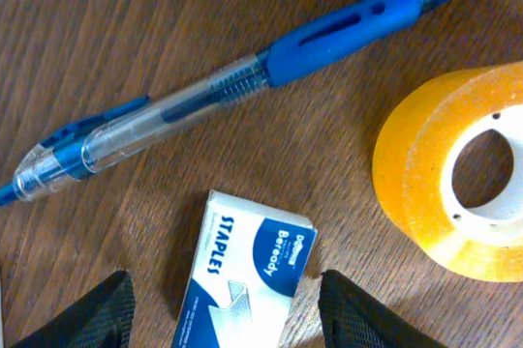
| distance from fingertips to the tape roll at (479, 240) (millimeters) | 70 |
